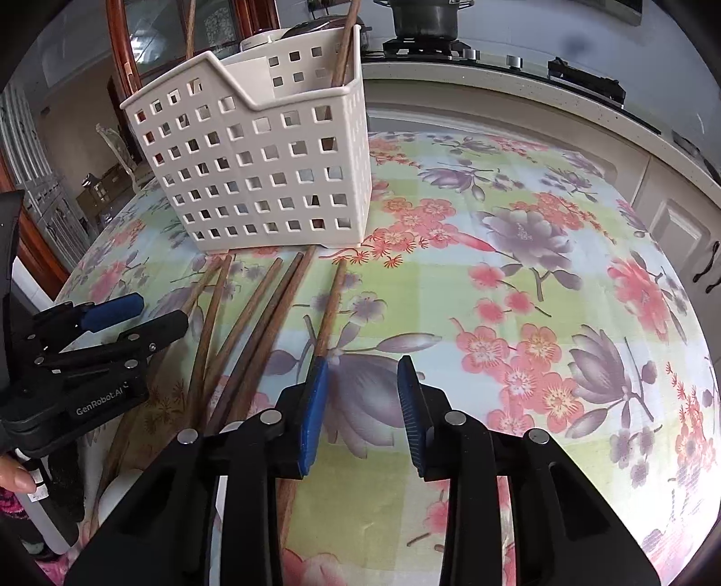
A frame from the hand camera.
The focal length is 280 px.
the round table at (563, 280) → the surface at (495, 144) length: 10.0 inches.
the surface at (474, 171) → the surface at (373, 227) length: 5.6 inches.
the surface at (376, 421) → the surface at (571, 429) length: 4.0 inches.
